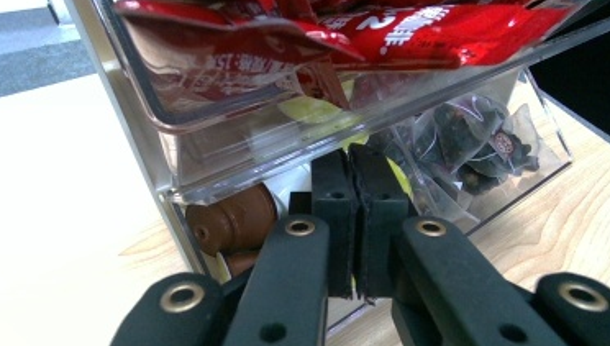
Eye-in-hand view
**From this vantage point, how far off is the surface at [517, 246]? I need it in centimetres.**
29.1 centimetres.

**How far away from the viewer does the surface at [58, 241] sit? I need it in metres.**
0.264 metres.

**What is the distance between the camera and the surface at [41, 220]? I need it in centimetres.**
27.3 centimetres.

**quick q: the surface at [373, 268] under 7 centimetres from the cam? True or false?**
False.

